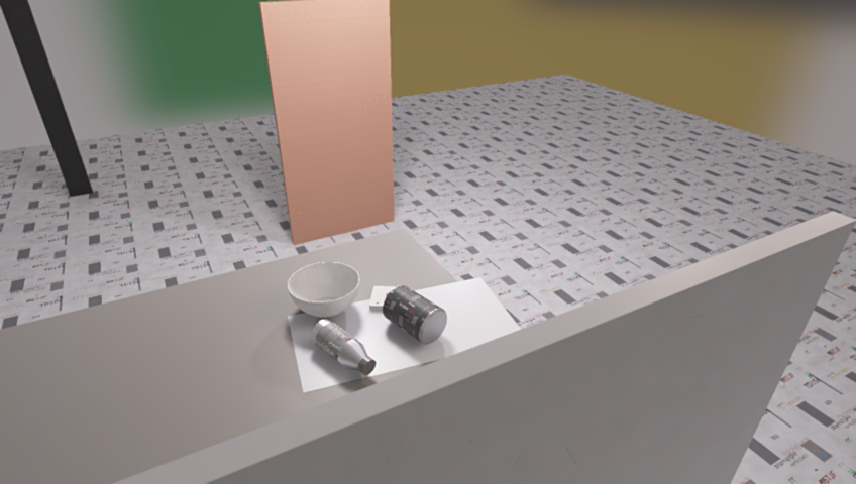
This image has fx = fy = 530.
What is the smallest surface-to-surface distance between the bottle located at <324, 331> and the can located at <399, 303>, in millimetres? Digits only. 85
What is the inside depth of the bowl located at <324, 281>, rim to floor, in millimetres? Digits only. 63
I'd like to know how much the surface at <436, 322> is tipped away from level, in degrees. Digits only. 90
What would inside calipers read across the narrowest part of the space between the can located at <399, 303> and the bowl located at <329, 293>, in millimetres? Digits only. 60
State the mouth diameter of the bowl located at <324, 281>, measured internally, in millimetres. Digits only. 138
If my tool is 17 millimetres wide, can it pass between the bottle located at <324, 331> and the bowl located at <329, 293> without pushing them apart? yes
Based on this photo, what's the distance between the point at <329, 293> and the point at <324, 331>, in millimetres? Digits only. 175
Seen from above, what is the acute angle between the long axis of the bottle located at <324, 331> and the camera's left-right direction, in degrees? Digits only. 44
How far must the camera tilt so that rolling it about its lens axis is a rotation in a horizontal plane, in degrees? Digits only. 59
